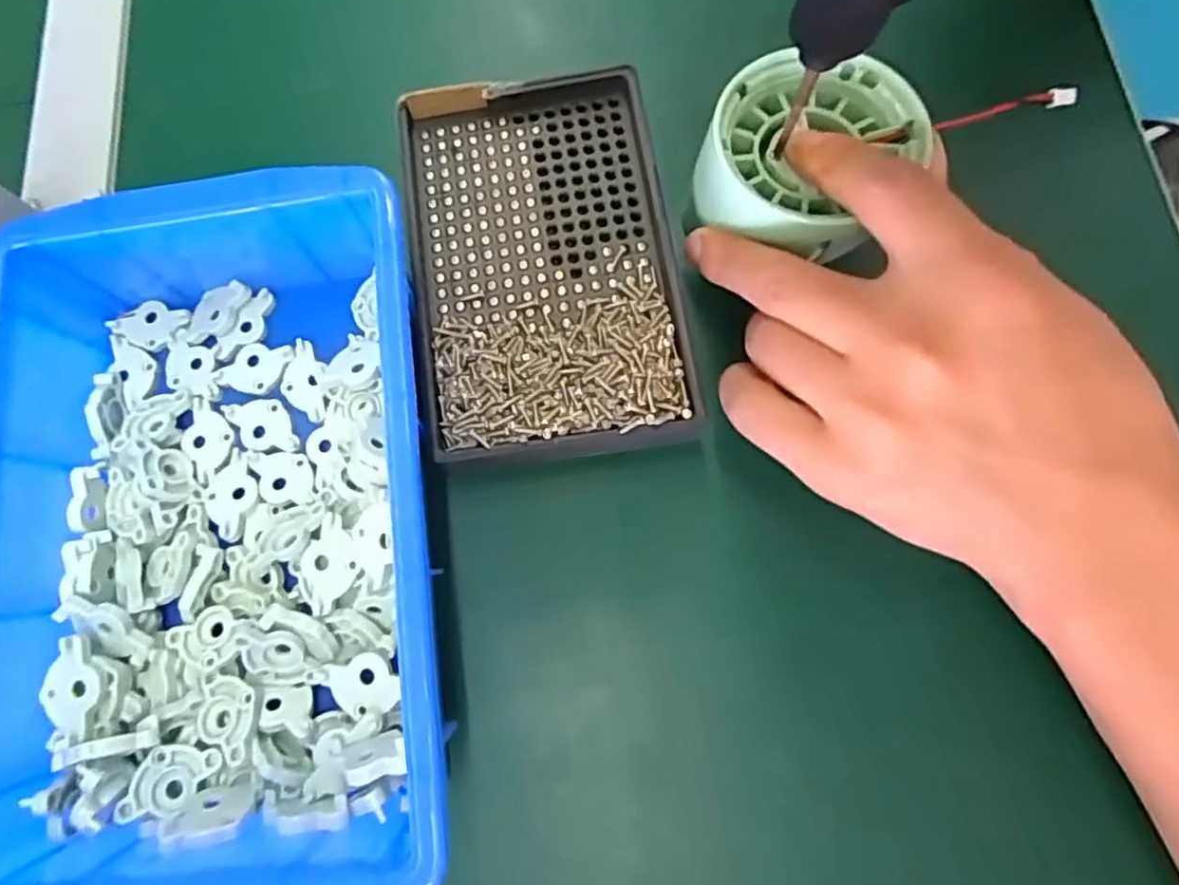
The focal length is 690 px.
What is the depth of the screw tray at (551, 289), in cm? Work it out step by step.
Opposite edges: (533, 80), (574, 455)
Real span ≈ 13.6 cm
Apparent span = √((574 - 533)² + (455 - 80)²) = 377 px
Depth = focal length · real span / apparent span = 690 · 13.6 / 377 = 24.9 cm
